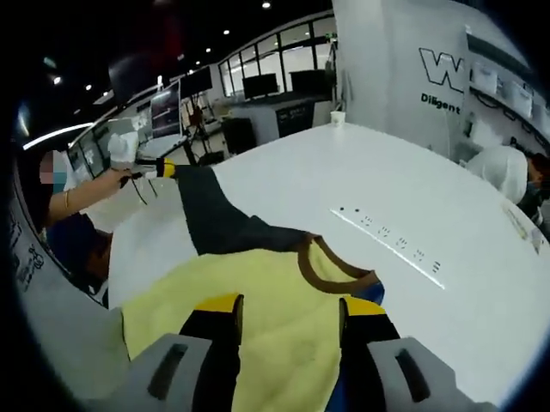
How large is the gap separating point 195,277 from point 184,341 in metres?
0.268

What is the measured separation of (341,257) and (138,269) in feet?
1.419

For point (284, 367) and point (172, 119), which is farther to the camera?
point (172, 119)

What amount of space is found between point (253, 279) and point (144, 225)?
1.288ft

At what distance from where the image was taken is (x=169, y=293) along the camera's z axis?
260mm

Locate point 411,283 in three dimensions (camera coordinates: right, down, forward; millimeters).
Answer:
(207, 113, 227)

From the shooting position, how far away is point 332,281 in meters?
0.252

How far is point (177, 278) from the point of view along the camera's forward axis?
11.17 inches

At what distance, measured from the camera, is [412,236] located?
29.4 cm

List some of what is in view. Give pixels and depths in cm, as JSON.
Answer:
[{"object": "black sleeve", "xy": [211, 222], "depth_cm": 38.9}, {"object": "paper cup", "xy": [338, 118], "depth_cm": 76.2}, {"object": "brown collar", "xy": [331, 273], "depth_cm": 26.3}, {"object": "white table", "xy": [378, 180], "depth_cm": 44.0}, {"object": "yellow garment", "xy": [257, 287], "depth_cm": 26.4}]

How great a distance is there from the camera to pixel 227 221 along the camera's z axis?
1.264 feet

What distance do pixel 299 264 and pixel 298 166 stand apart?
0.336 meters

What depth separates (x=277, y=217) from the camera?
0.380m

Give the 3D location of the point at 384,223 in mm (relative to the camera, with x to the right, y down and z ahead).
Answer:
(205, 20, 330)

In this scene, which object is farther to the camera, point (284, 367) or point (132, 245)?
point (132, 245)

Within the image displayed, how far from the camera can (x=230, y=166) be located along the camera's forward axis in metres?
0.596

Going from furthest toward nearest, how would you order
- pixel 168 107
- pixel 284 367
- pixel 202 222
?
pixel 168 107, pixel 202 222, pixel 284 367

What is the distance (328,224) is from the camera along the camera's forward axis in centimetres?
34.9
